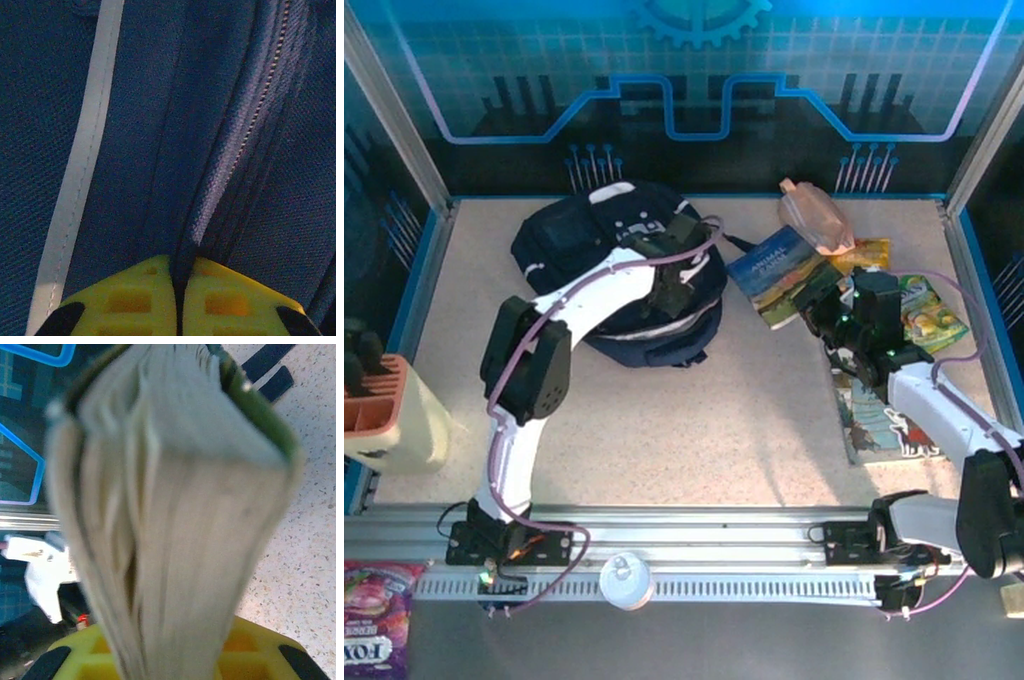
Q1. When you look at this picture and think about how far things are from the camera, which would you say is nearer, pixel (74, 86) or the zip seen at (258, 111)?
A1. the zip seen at (258, 111)

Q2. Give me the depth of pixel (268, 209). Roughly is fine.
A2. 10 cm

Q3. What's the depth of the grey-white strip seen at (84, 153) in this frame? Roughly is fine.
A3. 11 cm

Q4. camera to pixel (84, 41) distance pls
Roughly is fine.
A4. 12 cm

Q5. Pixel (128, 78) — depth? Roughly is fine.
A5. 11 cm

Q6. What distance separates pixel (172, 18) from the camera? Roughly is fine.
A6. 10 cm

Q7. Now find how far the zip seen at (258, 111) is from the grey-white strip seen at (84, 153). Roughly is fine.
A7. 6 cm

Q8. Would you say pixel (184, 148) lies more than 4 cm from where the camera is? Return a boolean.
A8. true

